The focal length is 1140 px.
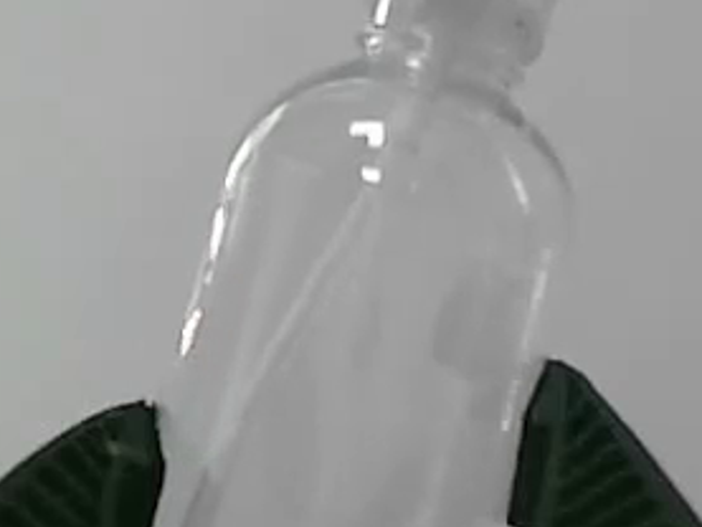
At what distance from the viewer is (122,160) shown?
2.158ft

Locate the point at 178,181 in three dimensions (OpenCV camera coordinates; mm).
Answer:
(-99, -47, 652)

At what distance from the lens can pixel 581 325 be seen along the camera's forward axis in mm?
596

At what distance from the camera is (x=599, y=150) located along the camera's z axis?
595mm

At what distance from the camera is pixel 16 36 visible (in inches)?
26.32

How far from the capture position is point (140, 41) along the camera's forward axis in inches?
25.94

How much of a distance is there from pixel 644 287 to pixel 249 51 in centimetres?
25.6

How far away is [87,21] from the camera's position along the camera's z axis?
663 millimetres

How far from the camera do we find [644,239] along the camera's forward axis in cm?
59.0

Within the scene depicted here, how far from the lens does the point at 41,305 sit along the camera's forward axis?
0.66m

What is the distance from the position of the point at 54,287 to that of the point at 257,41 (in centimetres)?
18.2

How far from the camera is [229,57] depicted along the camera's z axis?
2.134 feet

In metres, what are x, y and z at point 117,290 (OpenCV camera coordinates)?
(-0.132, 0.015, 0.652)

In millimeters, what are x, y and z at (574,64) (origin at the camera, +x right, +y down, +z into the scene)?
(118, -105, 599)
